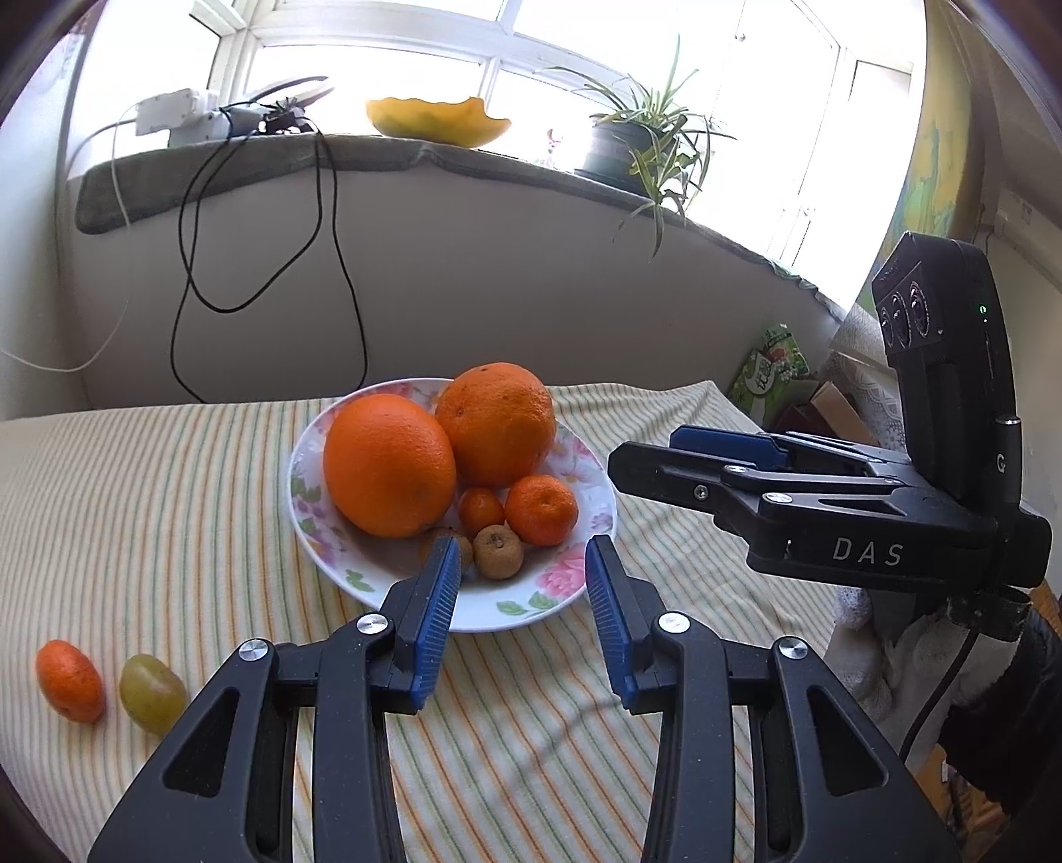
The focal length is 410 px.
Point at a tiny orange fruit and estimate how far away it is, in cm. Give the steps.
Location: (482, 512)
Edges: (460, 518), (500, 499)
Apparent size = √((500 - 460)² + (518 - 499)²) = 44 px
Real size ≈ 2.3 cm
Depth = focal length · real size / apparent size = 410 · 2.3 / 44 = 21.4 cm
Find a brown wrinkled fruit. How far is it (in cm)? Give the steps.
Location: (498, 551)
Edges: (496, 525), (500, 580)
Apparent size = √((500 - 496)² + (580 - 525)²) = 55 px
Real size ≈ 2.7 cm
Depth = focal length · real size / apparent size = 410 · 2.7 / 55 = 20.1 cm
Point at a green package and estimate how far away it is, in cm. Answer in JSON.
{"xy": [774, 372], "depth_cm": 72.1}
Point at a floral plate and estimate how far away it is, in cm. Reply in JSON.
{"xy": [531, 615], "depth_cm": 16.0}
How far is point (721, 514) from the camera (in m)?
0.113
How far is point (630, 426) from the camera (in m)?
0.348
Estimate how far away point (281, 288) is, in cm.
37.3
